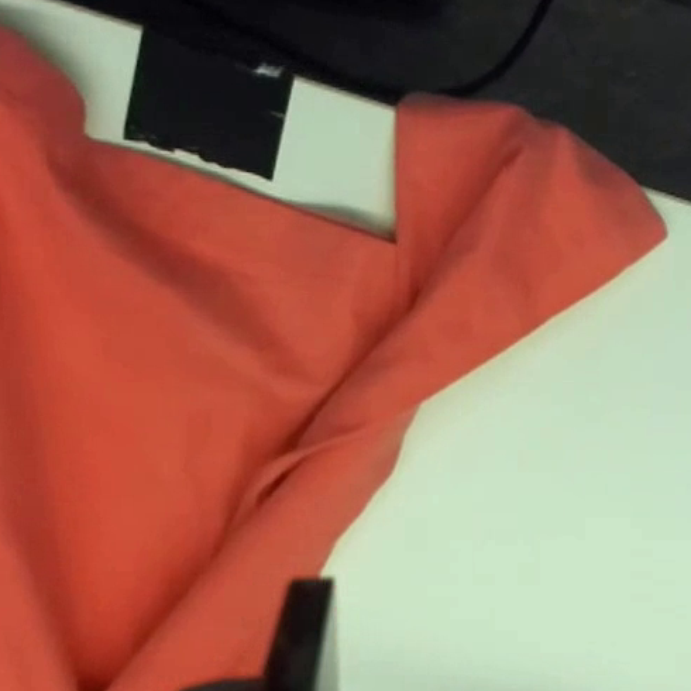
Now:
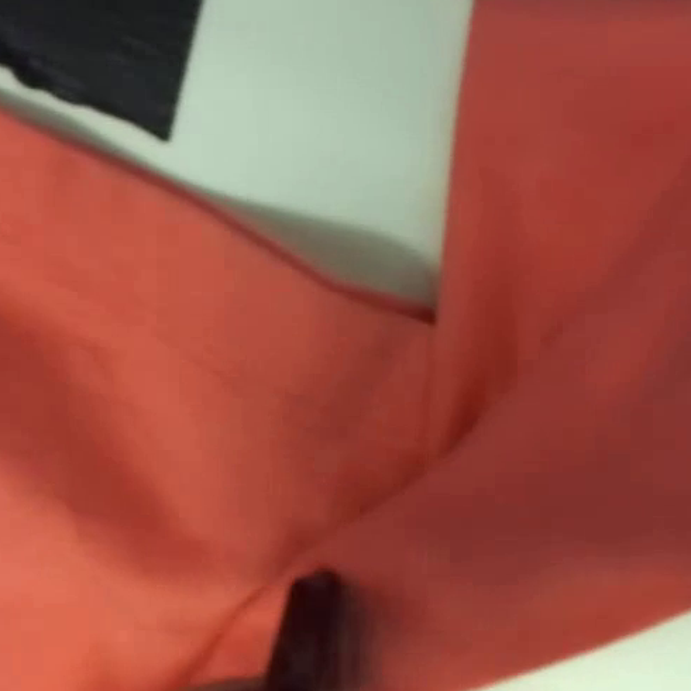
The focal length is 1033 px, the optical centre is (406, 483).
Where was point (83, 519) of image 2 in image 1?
[249, 355]
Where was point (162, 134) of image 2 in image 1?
[268, 177]
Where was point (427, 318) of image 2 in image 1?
[393, 242]
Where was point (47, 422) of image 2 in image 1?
[227, 311]
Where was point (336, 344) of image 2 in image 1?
[356, 258]
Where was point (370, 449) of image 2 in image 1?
[375, 302]
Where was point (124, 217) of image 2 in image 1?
[256, 215]
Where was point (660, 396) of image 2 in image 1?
[495, 255]
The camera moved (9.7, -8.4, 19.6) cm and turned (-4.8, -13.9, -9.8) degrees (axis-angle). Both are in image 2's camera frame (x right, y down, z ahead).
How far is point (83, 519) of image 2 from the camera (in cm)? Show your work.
Same point in image 1: (249, 355)
Lens distortion: small
Corrected for the turn = (249, 355) rotated by (4.8, 13.9, 9.8) degrees = (531, 263)
Disparity in x = 531 - 83 = 448 px
Pixels from centre = 531 - 406 = 125 px
Depth = (focal length * move right - pixels from centre * move ahead) / disparity = (1033 * 9.7 - 125 * 19.6) / 448 = (10020.1 - 2450) / 448 = 7570.1 / 448 = 16.9 cm
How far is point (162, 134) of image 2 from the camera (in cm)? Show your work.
Same point in image 1: (268, 177)
Lens distortion: small
Corrected for the turn = (268, 177) rotated by (4.8, 13.9, 9.8) degrees = (582, 81)
Disparity in x = 582 - 162 = 420 px
Pixels from centre = 582 - 406 = 176 px
Depth = (focal length * move right - pixels from centre * move ahead) / disparity = (1033 * 9.7 - 176 * 19.6) / 420 = (10020.1 - 3449.6) / 420 = 6570.5 / 420 = 15.6 cm
